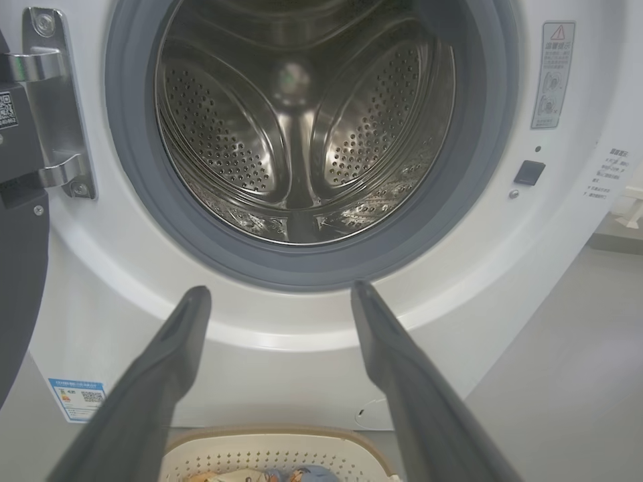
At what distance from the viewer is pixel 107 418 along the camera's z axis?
5.6 cm

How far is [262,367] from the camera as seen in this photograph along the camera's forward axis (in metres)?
0.40

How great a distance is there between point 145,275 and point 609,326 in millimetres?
1202

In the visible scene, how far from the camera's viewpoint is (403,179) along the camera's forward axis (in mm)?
617

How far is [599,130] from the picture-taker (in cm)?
29.1

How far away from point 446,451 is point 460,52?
32.2cm

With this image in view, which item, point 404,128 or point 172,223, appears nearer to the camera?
point 172,223

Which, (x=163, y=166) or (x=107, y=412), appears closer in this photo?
(x=107, y=412)

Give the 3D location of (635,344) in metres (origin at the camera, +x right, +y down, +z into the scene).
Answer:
(0.851, 0.281, 0.910)

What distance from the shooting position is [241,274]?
0.34 meters

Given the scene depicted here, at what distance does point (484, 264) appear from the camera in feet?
1.22

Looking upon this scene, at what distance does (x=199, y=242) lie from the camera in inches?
12.40

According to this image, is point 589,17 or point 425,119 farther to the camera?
point 425,119

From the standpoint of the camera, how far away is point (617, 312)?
1.03m

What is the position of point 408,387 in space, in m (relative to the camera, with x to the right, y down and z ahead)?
(0.019, 0.032, 0.071)

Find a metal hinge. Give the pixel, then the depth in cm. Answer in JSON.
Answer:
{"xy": [56, 106], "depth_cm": 22.5}

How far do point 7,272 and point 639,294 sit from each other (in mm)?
1619

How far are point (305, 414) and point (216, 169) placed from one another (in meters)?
0.48
